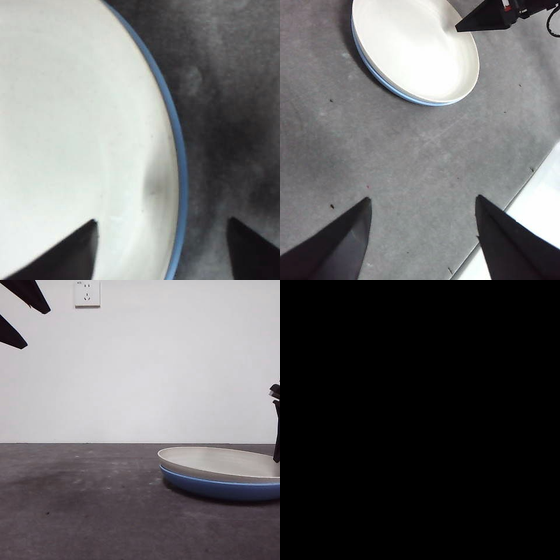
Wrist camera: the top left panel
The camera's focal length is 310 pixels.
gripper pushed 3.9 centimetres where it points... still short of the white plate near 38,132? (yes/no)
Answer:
Yes
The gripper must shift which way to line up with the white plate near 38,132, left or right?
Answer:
Left
